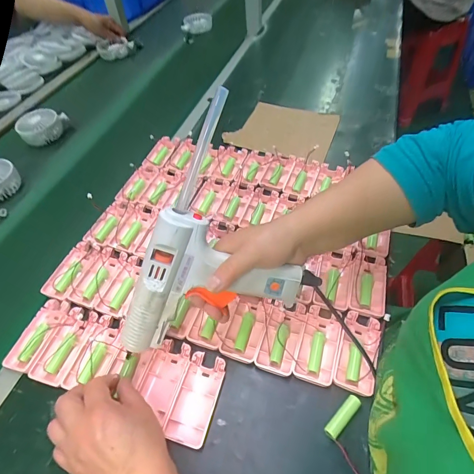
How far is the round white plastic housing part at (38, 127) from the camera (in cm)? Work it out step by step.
Edge pixels: (14, 126), (67, 126)
True size ≈ 12.1 cm
Apparent size = 67 − 14 = 53 px
Focal length ≈ 330 px
Distance = focal length × true size / apparent size = 330 × 12.1 / 53 = 75.3 cm
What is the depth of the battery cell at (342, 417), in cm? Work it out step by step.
Edge pixels: (357, 397), (328, 436)
True size ≈ 5.2 cm
Apparent size = √((357 − 328)² + (436 − 397)²) = 49 px
Distance = focal length × true size / apparent size = 330 × 5.2 / 49 = 35.0 cm
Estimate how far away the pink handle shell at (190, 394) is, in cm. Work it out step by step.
Edge pixels: (217, 356), (187, 447)
True size ≈ 10.8 cm
Apparent size = √((217 − 187)² + (447 − 356)²) = 96 px
Distance = focal length × true size / apparent size = 330 × 10.8 / 96 = 37.1 cm
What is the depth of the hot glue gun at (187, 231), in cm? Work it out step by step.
Edge pixels: (225, 87), (136, 353)
True size ≈ 30.2 cm
Apparent size = √((225 − 136)² + (353 − 87)²) = 280 px
Distance = focal length × true size / apparent size = 330 × 30.2 / 280 = 35.6 cm
